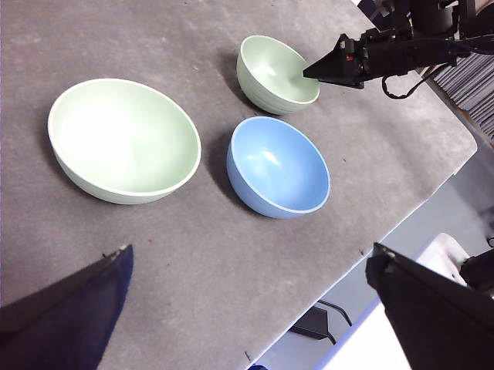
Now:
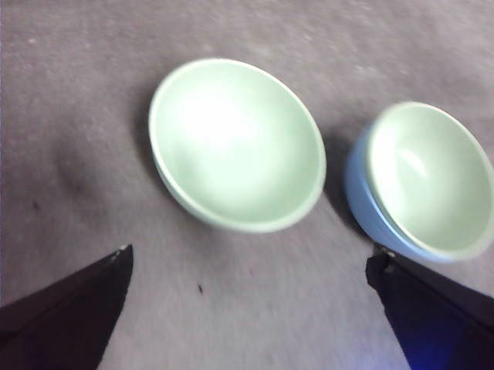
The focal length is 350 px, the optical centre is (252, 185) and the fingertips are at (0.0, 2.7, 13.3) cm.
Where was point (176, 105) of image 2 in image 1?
[70, 115]
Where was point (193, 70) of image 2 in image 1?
[81, 88]
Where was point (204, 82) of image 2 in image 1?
[93, 98]
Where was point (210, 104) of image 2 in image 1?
[102, 115]
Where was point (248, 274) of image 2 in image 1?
[147, 242]
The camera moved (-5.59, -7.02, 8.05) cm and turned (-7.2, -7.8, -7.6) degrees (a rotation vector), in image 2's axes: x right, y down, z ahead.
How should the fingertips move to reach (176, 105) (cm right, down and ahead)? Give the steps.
In image 1: (70, 115)
Lens distortion: small
Corrected for the turn = (70, 115) rotated by (7.2, 7.8, 7.6) degrees = (135, 53)
Shift in y = 53 - 105 = -52 px
Pixels from centre = 53 - 185 = -132 px
Depth = (focal length · move down - pixels from centre · move ahead) / shift = (350 · (-7.02) - (-132) · 8.05) / (-52) = (-2457 - (-1062.6)) / (-52) = -1394.4 / (-52) = 26.8 cm
Right of the camera = (x - centre x) · depth / focal length = (176 - 252) · 26.8 / 350 = -5.8 cm
Down from the camera = (y - centre y) · depth / focal length = (105 - 185) · 26.8 / 350 = -6.1 cm
From the fingertips = (right, down, depth) - fingertips = (-5.8, -6.1, 26.8) - (0.0, 2.7, 13.3) = (-5.8, -8.8, 13.5) cm
Would the fingertips close on that exact spot? no
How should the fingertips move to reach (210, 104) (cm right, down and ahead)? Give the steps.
In image 1: (102, 115)
Lens distortion: small
Corrected for the turn = (102, 115) rotated by (7.2, 7.8, 7.6) degrees = (164, 56)
Shift in y = 56 - 104 = -48 px
Pixels from centre = 56 - 185 = -129 px
Depth = (focal length · move down - pixels from centre · move ahead) / shift = (350 · (-7.02) - (-129) · 8.05) / (-48) = (-2457 - (-1038.45)) / (-48) = -1418.55 / (-48) = 29.6 cm
Right of the camera = (x - centre x) · depth / focal length = (210 - 252) · 29.6 / 350 = -3.6 cm
Down from the camera = (y - centre y) · depth / focal length = (104 - 185) · 29.6 / 350 = -6.9 cm
From the fingertips = (right, down, depth) - fingertips = (-3.6, -6.9, 29.6) - (0.0, 2.7, 13.3) = (-3.6, -9.6, 16.3) cm
Would the fingertips close on that exact spot? no
